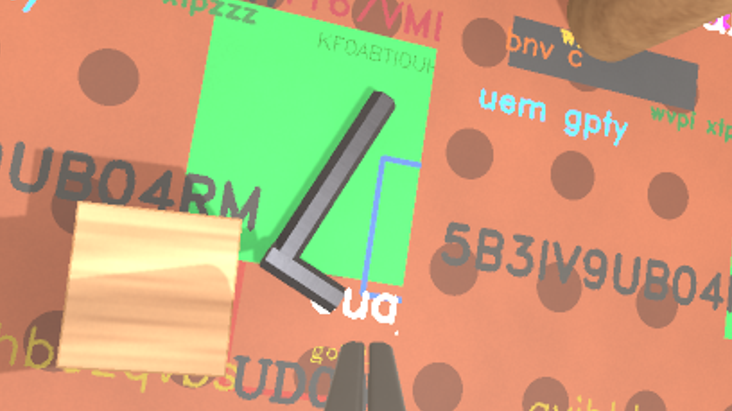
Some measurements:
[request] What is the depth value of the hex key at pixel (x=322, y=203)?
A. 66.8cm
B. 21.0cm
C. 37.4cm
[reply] B
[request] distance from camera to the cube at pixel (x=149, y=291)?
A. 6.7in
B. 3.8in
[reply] A
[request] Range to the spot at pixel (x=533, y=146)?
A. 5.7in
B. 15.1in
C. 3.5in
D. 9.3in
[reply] D
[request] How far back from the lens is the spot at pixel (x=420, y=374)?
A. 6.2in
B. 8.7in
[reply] B
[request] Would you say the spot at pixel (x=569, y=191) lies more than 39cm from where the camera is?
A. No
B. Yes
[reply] A
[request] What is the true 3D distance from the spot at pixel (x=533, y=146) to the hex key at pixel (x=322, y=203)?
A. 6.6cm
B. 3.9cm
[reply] A
